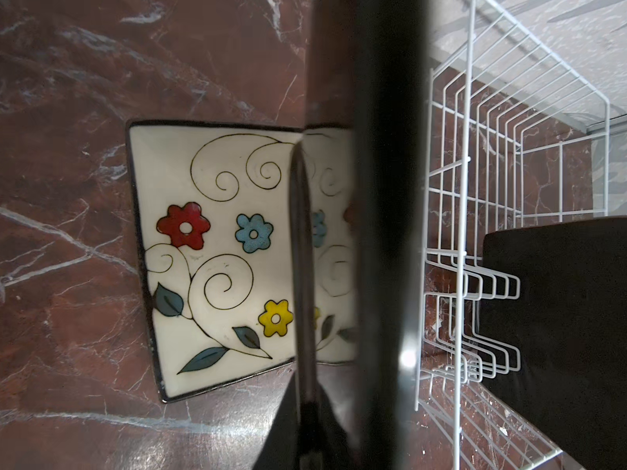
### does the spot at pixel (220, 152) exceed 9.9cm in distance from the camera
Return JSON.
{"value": true}

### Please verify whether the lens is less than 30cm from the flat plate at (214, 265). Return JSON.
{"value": true}

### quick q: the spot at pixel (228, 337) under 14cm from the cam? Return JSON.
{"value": false}

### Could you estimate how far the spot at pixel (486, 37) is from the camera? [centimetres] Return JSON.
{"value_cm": 39.0}

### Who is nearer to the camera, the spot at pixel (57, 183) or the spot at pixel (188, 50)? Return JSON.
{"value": "spot at pixel (57, 183)"}

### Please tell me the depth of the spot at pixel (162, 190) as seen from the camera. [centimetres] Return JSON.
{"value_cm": 22.0}

